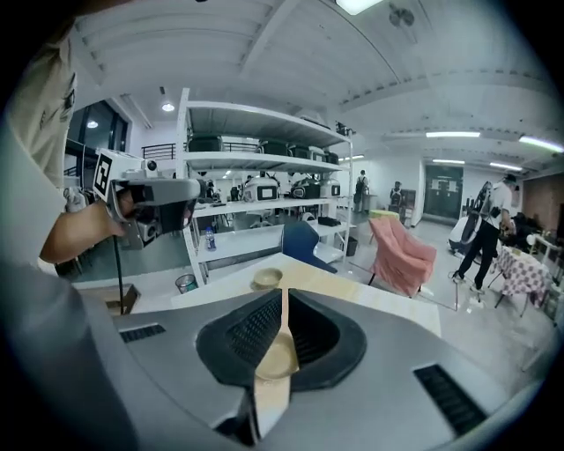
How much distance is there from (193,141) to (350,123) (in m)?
2.99

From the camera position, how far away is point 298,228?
53.81 inches

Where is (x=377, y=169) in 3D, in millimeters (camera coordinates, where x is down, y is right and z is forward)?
(-2062, 3533, 4208)

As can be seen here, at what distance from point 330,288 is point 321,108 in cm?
279.0

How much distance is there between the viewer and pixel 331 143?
1.72 meters

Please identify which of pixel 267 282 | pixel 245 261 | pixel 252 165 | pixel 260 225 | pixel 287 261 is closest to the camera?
pixel 267 282

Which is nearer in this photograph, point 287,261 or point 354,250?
point 287,261

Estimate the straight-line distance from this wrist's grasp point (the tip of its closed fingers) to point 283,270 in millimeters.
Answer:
546

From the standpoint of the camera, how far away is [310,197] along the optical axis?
1574 mm

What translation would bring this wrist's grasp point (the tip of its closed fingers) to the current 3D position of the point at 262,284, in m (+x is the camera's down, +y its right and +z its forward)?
(0.174, -0.075, 0.356)

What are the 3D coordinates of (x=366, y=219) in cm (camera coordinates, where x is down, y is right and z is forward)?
(-14.7, 290.4, 426.7)

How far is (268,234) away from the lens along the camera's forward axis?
1.54 m

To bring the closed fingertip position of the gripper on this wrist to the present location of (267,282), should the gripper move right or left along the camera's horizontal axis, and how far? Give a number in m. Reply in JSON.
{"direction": "left", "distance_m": 0.064}

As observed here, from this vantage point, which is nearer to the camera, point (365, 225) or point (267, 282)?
point (267, 282)

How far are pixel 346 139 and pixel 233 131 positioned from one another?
1.45m

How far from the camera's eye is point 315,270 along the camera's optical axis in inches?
23.93

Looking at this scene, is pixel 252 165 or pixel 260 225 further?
pixel 260 225

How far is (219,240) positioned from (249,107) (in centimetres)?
130.0

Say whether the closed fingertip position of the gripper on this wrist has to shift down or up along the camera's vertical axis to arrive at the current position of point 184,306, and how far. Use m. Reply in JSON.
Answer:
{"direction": "down", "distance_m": 0.251}

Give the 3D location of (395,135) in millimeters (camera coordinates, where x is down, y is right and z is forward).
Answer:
(-2522, 3147, 2671)

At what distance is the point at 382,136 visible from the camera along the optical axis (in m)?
3.00

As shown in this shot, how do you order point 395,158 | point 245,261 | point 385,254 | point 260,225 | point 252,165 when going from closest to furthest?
1. point 385,254
2. point 252,165
3. point 245,261
4. point 260,225
5. point 395,158

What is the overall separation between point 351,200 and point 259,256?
1621mm

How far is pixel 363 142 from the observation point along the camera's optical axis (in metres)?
3.85

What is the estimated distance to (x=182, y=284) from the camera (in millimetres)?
1197

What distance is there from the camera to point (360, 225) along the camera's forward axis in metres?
3.76

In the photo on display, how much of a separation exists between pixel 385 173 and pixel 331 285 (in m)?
5.41
